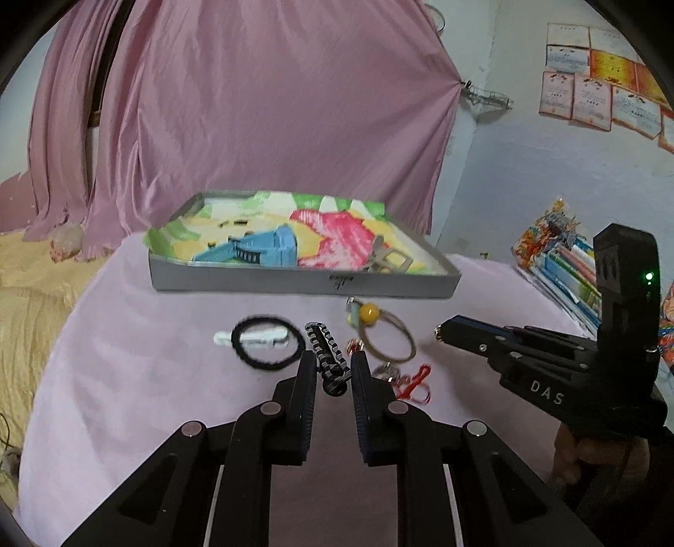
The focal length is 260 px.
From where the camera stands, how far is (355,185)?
1.054 meters

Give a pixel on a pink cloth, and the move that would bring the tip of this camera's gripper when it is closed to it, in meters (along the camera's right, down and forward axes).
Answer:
[148,379], offset (-0.122, 0.022, 0.002)

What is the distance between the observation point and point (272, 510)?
0.305ft

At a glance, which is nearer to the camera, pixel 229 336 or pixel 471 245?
pixel 229 336

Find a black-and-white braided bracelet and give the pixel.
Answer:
[327,347]

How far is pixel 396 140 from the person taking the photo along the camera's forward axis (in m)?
0.981

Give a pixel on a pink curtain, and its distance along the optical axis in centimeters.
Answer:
(253,105), 74.9 centimeters

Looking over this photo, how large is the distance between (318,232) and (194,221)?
0.189 m

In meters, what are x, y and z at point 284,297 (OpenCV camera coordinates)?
(-0.045, 0.003, 0.238)

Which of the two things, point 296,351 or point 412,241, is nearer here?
point 296,351

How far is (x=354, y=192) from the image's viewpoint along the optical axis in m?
1.065

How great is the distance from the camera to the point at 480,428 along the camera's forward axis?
0.060 m

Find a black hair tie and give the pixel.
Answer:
[270, 343]

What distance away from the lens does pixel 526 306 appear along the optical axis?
1.192 feet

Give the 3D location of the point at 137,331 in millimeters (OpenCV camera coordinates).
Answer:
(-154, 30, 160)

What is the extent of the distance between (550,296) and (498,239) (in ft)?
2.556

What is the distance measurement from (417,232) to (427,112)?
64.0cm

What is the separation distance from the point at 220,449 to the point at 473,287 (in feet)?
1.305

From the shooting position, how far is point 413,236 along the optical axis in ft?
1.310

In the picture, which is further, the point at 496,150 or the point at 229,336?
the point at 496,150

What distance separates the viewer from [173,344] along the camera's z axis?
162 millimetres
